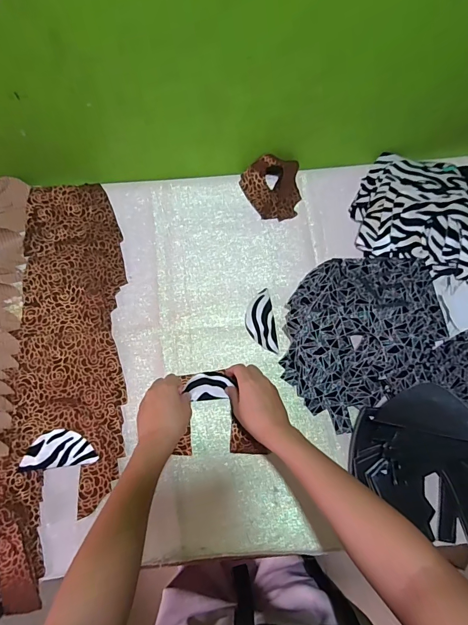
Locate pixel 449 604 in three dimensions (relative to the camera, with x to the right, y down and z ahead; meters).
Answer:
(0.165, 0.226, 0.280)

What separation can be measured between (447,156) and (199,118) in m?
0.443

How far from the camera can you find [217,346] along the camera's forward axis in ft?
1.892

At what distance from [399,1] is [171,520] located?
2.382 ft

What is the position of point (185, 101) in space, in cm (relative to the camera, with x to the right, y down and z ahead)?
(-7.1, -29.1, 54.8)

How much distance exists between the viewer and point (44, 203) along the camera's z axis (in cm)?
62.7

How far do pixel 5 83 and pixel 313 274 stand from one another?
1.604ft

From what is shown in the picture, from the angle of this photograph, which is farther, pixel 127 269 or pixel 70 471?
pixel 127 269

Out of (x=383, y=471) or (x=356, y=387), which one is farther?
(x=356, y=387)

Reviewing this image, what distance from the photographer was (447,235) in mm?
633

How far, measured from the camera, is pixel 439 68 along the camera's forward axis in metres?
0.573

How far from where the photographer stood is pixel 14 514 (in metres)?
0.464

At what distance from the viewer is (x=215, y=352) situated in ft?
1.881

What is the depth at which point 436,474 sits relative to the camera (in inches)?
21.01

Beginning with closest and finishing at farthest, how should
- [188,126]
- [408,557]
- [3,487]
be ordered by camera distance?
1. [408,557]
2. [3,487]
3. [188,126]

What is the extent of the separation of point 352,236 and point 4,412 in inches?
24.06

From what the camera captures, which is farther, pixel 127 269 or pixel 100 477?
pixel 127 269

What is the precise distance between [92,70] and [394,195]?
0.474 m

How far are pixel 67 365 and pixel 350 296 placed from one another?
443mm

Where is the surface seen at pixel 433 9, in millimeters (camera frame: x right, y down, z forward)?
(241, -366, 512)

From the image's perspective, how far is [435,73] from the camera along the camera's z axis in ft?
1.902

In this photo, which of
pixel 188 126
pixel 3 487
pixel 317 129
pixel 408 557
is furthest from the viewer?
pixel 317 129

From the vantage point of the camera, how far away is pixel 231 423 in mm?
531
